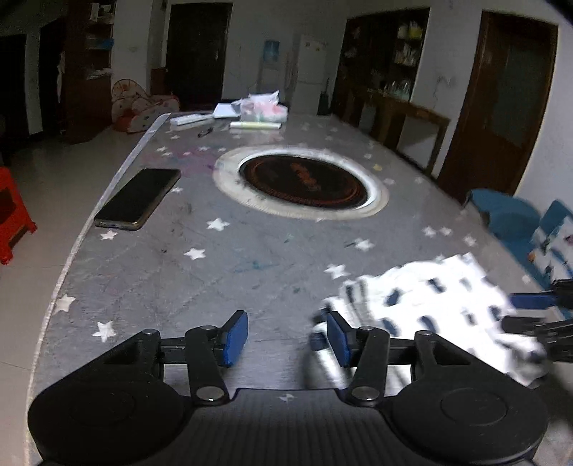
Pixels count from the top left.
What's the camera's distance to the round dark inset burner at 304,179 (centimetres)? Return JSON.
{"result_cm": 47.1}
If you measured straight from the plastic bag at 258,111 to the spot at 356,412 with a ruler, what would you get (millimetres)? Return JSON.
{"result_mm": 780}
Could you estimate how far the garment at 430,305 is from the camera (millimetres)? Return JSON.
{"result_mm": 195}
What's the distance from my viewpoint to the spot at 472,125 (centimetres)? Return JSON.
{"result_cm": 189.0}
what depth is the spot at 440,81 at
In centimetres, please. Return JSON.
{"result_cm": 208.2}
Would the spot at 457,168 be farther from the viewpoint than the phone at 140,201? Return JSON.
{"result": true}
